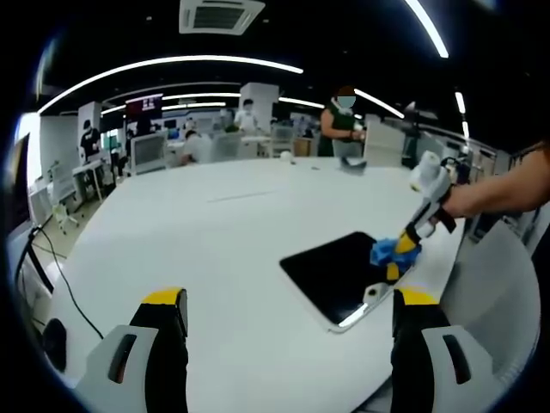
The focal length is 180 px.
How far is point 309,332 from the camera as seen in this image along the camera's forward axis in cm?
19.2

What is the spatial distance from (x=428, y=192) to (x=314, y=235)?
254mm

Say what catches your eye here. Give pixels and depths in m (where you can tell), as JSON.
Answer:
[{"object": "dark rectangular mirror", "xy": [339, 274]}, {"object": "blue cloth", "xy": [391, 251], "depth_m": 0.314}, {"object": "round white table", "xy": [214, 249], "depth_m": 0.327}]

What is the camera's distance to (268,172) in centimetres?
89.1

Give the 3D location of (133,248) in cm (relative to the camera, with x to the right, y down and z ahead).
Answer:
(-33.0, 8.0, 29.0)

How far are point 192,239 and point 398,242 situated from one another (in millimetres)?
423

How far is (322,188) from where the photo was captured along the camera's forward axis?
2.346 feet

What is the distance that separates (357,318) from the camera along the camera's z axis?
0.20 m

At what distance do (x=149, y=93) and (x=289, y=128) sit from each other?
14.052 feet

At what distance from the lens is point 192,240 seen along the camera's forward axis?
347mm

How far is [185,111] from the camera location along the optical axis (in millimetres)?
4381

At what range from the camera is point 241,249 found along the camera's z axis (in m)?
0.34

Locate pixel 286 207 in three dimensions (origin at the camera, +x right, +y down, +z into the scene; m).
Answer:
(0.004, -0.010, 0.522)

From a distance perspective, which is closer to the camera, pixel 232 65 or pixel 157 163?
pixel 157 163

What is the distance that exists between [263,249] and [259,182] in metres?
0.43

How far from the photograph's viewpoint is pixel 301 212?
0.50 meters

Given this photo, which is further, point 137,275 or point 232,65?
point 232,65

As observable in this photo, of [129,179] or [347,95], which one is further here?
[347,95]
